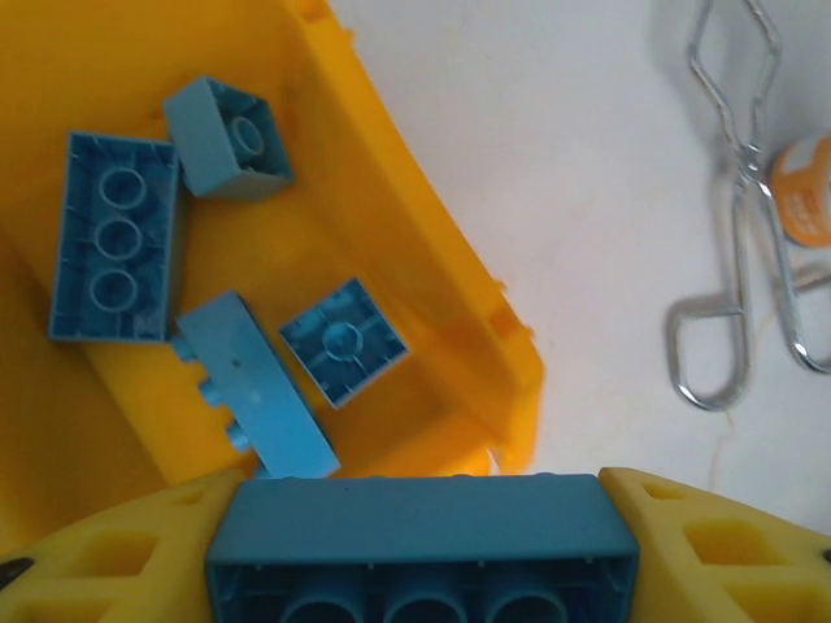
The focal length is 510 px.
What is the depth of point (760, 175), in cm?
23.2
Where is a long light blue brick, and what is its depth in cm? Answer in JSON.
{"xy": [416, 526], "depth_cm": 7.5}
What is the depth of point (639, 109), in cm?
22.8
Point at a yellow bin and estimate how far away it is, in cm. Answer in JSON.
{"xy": [429, 247], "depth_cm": 12.5}
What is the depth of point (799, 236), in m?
0.233
